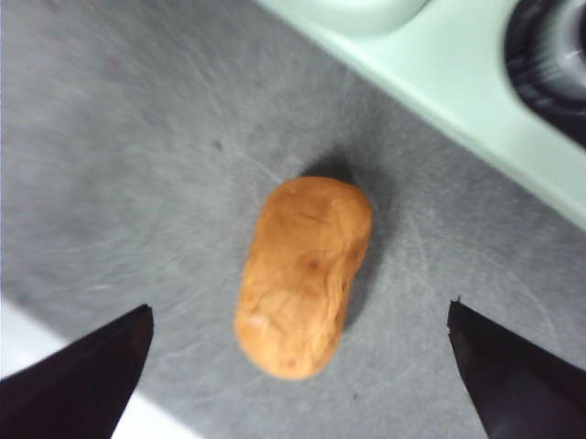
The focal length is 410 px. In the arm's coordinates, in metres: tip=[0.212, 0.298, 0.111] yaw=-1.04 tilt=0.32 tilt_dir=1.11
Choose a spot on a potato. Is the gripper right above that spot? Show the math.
Potato: at (304, 275)
Where the gripper would land: (320, 282)
Error right in the picture ~ -0.007 m
Error up in the picture ~ 0.003 m
Picture right, in the arm's axes = (cos(yaw), sin(yaw)) = (cos(-1.04), sin(-1.04)) = (0.506, -0.862)
Picture up, in the arm's axes = (-sin(yaw), cos(yaw)) = (0.862, 0.506)
Move = error right * picture right + error up * picture up = -0.007 * (0.506, -0.862) + 0.003 * (0.862, 0.506) = (-0.001, 0.008) m
Target = tip + move = (0.212, 0.298) + (-0.001, 0.008) = (0.211, 0.306) m
Distance to move = sqrt((-0.001)**2 + 0.008**2) = 0.008 m
Lined up (within 0.02 m)? 0.008 < 0.02, so yes
